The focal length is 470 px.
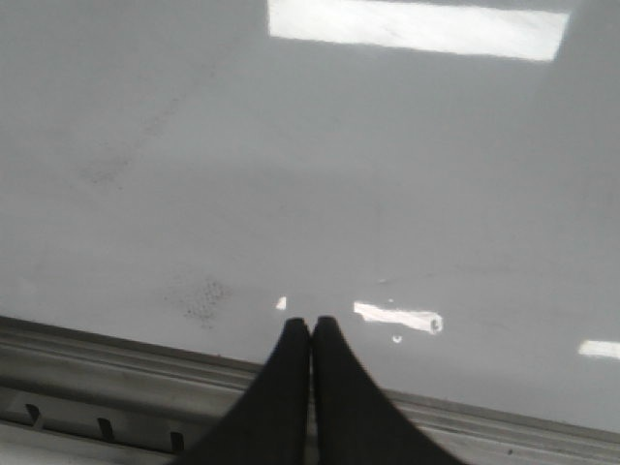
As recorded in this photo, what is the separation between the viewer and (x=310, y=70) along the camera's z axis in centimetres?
16.0

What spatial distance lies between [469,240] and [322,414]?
9.3 centimetres

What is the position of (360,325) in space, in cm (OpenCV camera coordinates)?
(1.5, 3.3, 15.3)

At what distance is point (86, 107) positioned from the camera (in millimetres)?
162

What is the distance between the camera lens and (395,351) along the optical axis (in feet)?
0.50

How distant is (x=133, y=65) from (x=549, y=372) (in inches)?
6.63

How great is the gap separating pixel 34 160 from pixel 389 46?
0.12 m

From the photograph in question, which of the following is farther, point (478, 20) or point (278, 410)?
point (478, 20)

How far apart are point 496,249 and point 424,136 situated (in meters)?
0.04

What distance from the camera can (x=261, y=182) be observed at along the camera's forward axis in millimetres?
158

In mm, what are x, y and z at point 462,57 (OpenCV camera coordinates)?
(49, -54, 158)

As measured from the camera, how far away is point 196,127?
0.16 meters

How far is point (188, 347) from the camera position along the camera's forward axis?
153 mm

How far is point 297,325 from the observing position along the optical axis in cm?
10.8

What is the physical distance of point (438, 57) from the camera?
0.520 feet

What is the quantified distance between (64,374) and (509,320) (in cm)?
14.1

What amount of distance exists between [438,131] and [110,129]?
0.359 ft

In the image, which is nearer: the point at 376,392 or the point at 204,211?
the point at 376,392

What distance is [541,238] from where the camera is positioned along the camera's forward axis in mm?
153

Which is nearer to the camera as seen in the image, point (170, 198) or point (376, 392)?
point (376, 392)

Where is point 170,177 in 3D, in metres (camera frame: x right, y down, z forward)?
(-0.048, -0.015, 0.159)
